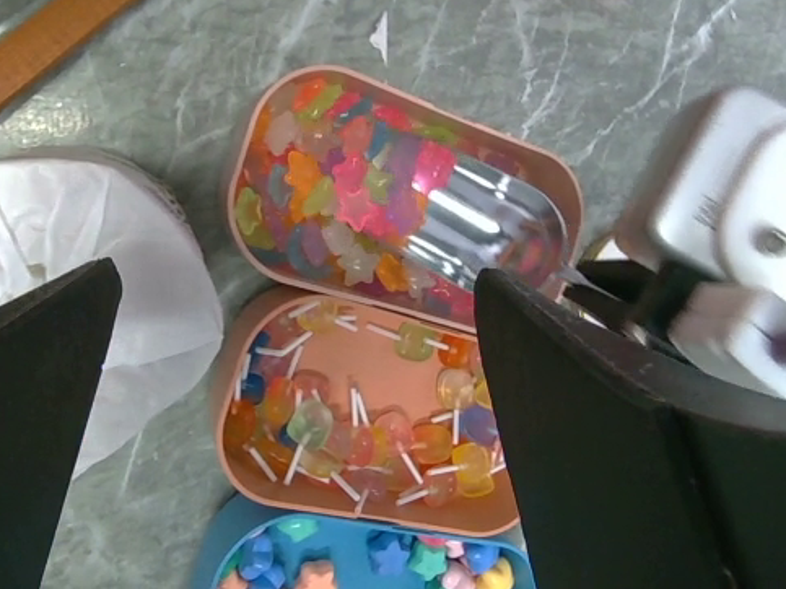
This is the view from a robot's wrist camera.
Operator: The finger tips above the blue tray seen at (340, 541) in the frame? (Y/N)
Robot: Y.
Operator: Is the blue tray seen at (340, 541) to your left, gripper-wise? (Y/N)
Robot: N.
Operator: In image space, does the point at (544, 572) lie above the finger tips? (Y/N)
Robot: N.
